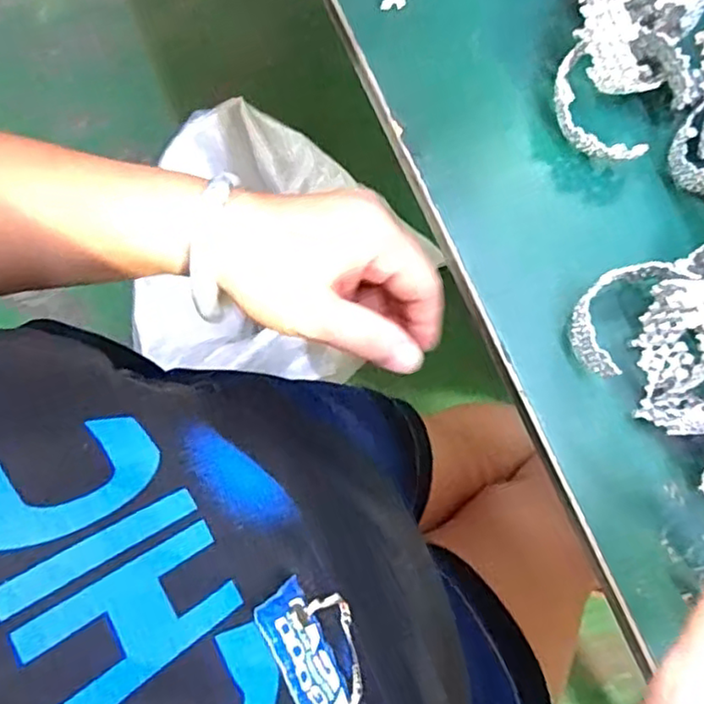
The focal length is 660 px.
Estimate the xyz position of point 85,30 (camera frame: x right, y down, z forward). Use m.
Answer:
(-0.470, -0.568, 1.127)

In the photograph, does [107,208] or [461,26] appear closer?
[107,208]

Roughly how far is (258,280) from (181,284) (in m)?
0.43

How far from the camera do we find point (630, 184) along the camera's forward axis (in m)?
0.33

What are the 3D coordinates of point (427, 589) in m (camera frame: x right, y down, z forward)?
(0.041, 0.127, 0.365)

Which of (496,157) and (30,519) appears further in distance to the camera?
(496,157)

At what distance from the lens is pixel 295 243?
0.28 metres

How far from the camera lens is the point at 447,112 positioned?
33.4 cm

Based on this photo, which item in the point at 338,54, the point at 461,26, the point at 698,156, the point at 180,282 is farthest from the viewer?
the point at 338,54

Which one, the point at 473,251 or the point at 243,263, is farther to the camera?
the point at 473,251

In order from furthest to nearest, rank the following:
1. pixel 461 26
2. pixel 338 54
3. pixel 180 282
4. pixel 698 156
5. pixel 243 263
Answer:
pixel 338 54 > pixel 180 282 > pixel 461 26 > pixel 698 156 > pixel 243 263

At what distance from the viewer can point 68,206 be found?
27.9 cm

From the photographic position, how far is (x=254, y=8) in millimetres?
1113

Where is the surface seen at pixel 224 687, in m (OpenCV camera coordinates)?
(-0.033, 0.088, 0.180)

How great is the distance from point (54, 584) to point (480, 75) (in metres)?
0.30

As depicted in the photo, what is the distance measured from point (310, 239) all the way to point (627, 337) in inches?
6.23

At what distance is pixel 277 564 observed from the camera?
0.22 meters

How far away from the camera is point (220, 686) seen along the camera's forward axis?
0.18 meters

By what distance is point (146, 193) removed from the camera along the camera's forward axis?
0.923ft

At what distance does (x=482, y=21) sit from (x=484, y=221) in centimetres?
11.5

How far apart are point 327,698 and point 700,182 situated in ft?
0.91

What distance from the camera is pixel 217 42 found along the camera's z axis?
115.4cm

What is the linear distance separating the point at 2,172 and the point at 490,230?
0.23 meters
